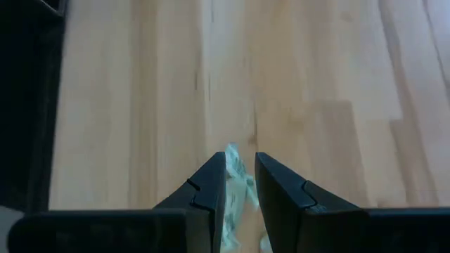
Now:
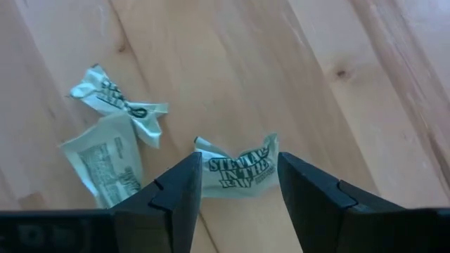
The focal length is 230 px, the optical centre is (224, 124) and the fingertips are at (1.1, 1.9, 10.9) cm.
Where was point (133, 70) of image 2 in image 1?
[253, 155]
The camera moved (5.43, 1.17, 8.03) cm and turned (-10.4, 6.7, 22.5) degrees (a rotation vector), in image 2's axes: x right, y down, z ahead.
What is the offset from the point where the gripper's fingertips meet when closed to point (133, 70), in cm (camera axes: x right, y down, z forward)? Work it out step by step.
Same point in image 1: (253, 155)
Lens distortion: small
Without the rotation = (253, 155) rotated by (10.4, -6.7, -22.5) degrees = (228, 106)
Parallax in x = 228 - 133 = 95 px
Pixels from centre = 228 - 224 = 4 px
Depth = (focal length × move right - pixels from centre × move ahead) / parallax = (230 × 5.43 - 4 × 8.03) / 95 = (1248.9 - 32.12) / 95 = 1216.78 / 95 = 12.8 cm
Right of the camera = (x - centre x) × depth / focal length = (133 - 224) × 12.8 / 230 = -5.1 cm
Down from the camera = (y - centre y) × depth / focal length = (70 - 124) × 12.8 / 230 = -3.0 cm
From the fingertips = (right, down, depth) - fingertips = (-5.1, -3.0, 12.8) - (1.1, 1.9, 10.9) = (-6.2, -4.9, 1.9) cm
Between the fingers? no
